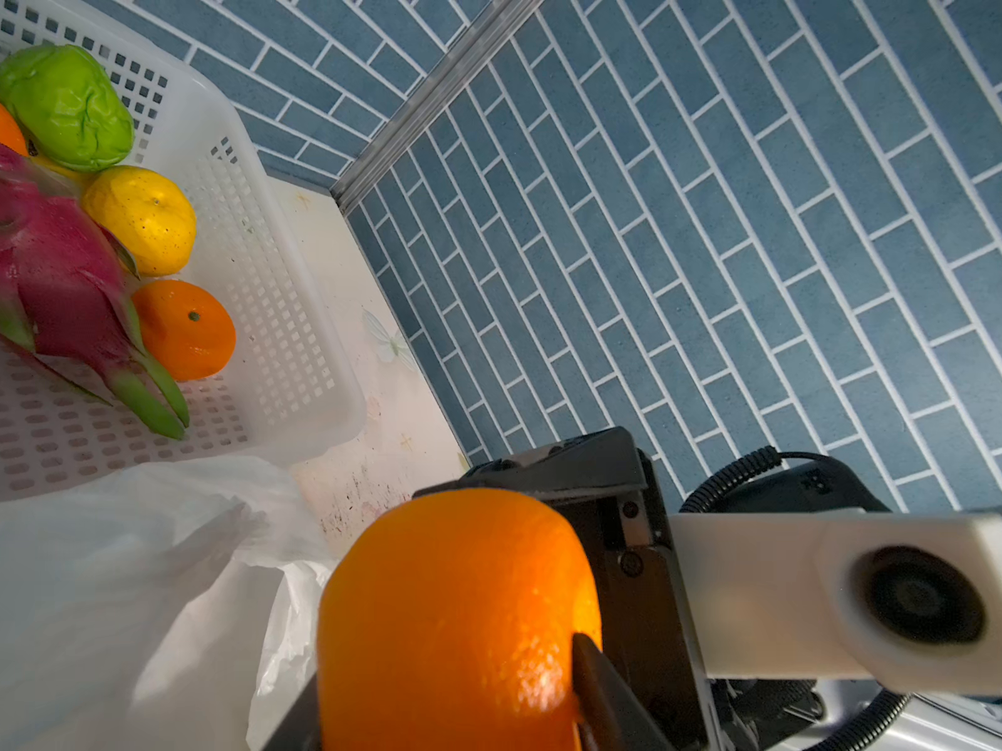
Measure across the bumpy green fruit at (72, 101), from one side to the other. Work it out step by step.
Real size ≈ 6.5 cm
Edges: (27, 138), (106, 75)
Apparent size = √((106 - 27)² + (138 - 75)²) = 101 px
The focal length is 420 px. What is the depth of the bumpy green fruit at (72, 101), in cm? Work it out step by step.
Distance = focal length · real size / apparent size = 420 · 6.5 / 101 = 27.0 cm
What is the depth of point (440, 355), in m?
0.734
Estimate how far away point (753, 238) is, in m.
0.511
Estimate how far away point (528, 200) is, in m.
0.619
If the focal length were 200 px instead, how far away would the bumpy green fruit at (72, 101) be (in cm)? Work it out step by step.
Distance = focal length · real size / apparent size = 200 · 6.5 / 101 = 12.9 cm
